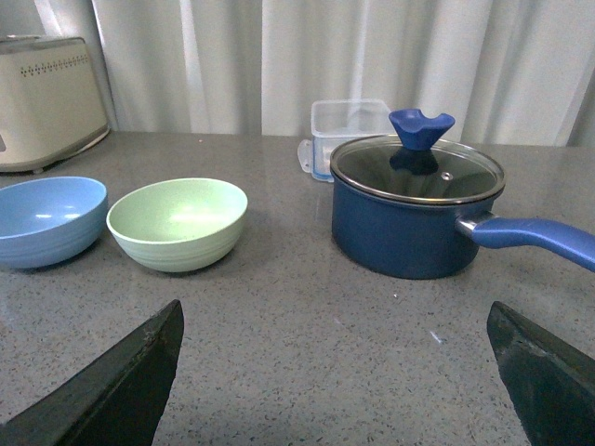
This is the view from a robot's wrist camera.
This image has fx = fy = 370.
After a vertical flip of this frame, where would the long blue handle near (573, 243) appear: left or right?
Right
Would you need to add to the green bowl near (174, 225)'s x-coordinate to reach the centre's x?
Yes
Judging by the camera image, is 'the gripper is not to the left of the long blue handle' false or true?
False
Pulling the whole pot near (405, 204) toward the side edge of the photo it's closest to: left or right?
Right
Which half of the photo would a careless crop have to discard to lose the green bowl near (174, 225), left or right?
Left
